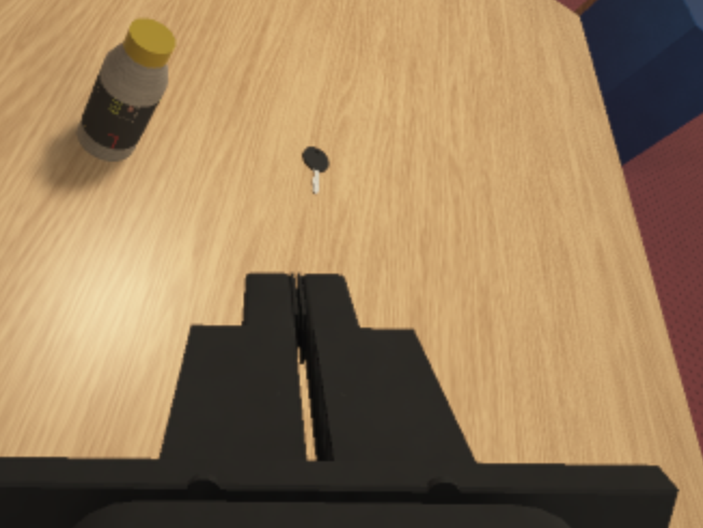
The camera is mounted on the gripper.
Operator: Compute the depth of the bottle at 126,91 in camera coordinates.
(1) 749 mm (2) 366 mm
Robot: 2
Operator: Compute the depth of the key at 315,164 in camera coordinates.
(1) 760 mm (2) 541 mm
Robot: 2
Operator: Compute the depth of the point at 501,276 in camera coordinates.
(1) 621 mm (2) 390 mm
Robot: 1
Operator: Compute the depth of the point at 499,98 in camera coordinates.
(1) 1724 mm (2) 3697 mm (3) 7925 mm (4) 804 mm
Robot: 4
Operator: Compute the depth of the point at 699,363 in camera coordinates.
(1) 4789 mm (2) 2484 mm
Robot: 2
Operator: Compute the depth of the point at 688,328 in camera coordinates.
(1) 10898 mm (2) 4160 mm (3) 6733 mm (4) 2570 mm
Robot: 4
